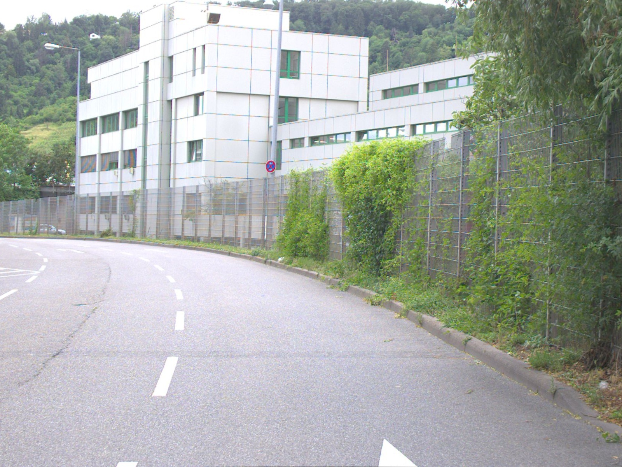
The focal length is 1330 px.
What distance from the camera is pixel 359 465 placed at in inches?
318

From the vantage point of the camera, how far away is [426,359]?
1410cm

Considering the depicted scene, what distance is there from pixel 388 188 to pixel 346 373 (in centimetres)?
1210

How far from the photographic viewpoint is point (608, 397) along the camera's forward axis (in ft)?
34.1

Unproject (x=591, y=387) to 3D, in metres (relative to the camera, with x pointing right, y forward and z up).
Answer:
(2.31, 10.98, -1.25)

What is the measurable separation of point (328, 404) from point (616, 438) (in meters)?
2.71

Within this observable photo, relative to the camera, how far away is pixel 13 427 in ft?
31.0

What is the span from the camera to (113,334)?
1647 cm

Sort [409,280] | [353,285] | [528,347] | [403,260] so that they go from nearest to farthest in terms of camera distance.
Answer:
1. [528,347]
2. [409,280]
3. [403,260]
4. [353,285]

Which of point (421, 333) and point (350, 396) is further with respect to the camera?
point (421, 333)

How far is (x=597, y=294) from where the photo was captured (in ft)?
37.3

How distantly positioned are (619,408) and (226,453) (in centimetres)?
329

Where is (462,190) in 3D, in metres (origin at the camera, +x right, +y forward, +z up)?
(2.23, 19.72, 0.63)

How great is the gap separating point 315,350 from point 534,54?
5.04 m

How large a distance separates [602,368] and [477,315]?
15.4ft

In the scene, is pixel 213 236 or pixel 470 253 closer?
pixel 470 253

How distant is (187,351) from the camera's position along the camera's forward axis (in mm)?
14704

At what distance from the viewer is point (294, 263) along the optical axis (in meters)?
37.4

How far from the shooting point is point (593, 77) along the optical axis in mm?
10953

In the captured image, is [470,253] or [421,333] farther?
[470,253]

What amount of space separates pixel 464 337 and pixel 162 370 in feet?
13.3

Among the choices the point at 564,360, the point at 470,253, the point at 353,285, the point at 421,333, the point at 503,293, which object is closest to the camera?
the point at 564,360

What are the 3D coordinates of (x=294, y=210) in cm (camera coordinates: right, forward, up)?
(-51, 4103, 71)
